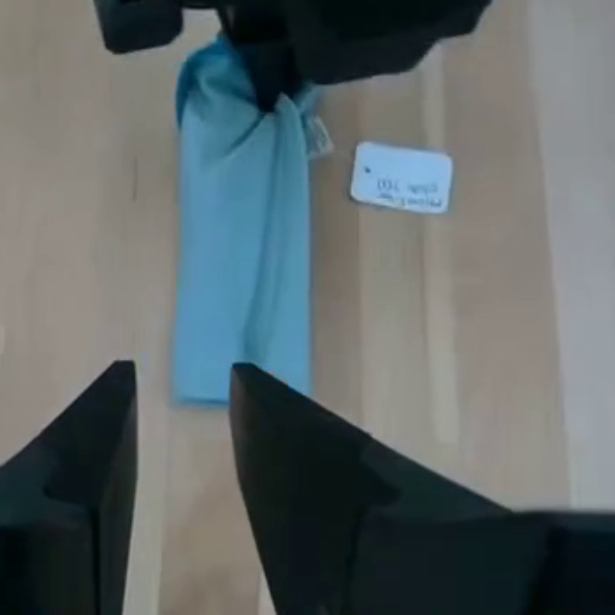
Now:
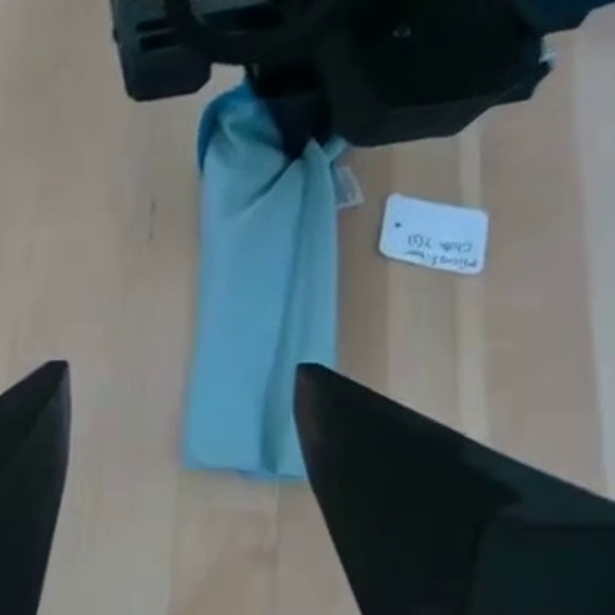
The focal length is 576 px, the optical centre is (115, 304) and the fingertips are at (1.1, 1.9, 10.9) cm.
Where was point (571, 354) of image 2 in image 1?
[532, 283]
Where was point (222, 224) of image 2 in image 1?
[200, 178]
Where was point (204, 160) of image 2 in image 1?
[182, 116]
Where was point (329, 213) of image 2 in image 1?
[301, 164]
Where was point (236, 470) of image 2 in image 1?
[221, 402]
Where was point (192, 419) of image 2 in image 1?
[177, 358]
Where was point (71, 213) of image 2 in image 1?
[58, 176]
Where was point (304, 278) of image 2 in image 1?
[278, 228]
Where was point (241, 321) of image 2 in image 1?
[221, 269]
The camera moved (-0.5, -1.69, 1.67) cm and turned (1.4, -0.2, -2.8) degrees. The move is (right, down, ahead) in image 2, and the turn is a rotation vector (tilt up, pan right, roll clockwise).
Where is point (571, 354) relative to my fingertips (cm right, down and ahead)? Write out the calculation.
Same point in image 1: (532, 283)
Lens distortion: small
Without the rotation = (532, 283) rotated by (-1.4, 0.2, 2.8) degrees = (535, 318)
Disparity in x = 535 - 571 = -36 px
Pixels from centre = 535 - 115 = 420 px
Depth = (focal length · move right - pixels from centre · move ahead) / disparity = (576 · (-0.5) - 420 · 1.67) / (-36) = (-288 - 701.4) / (-36) = -989.4 / (-36) = 27.5 cm
Right of the camera ≈ 22.1 cm
Down from the camera ≈ 2.4 cm
Offset = (right, down, depth) - fingertips = (22.1, 2.4, 27.5) - (1.1, 1.9, 10.9) = (21.0, 0.5, 16.6) cm
If I closed now, would that point be between the fingertips? no
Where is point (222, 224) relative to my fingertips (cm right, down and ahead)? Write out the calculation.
Same point in image 1: (200, 178)
Lens distortion: small
Without the rotation = (200, 178) rotated by (-1.4, 0.2, 2.8) degrees = (207, 197)
Disparity in y = 197 - 224 = -27 px
Pixels from centre = 197 - 304 = -107 px
Depth = (focal length · move down - pixels from centre · move ahead) / disparity = (576 · (-1.69) - (-107) · 1.67) / (-27) = (-973.44 - (-178.69)) / (-27) = -794.75 / (-27) = 29.4 cm
Right of the camera = (x - centre x) · depth / focal length = (222 - 115) · 29.4 / 576 = 5.5 cm
Down from the camera = (y - centre y) · depth / focal length = (224 - 304) · 29.4 / 576 = -4.1 cm
Offset = (right, down, depth) - fingertips = (5.5, -4.1, 29.4) - (1.1, 1.9, 10.9) = (4.4, -6.0, 18.5) cm
If I closed now, would that point be between the fingertips? no
